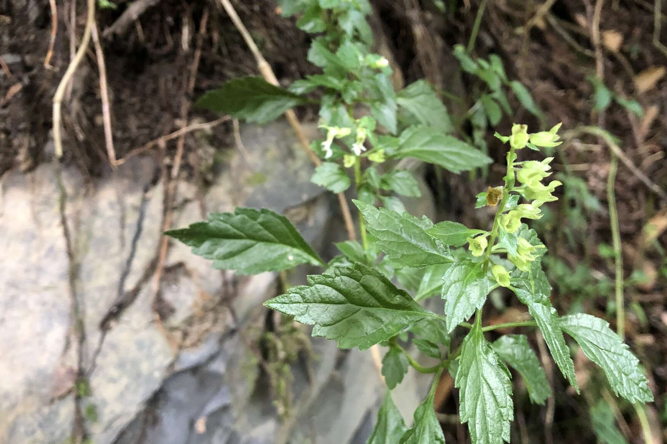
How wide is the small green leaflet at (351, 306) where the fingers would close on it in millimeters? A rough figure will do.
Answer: ~23 mm
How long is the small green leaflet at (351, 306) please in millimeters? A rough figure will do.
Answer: ~46 mm
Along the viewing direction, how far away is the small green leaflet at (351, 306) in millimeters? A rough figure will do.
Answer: ~146 mm
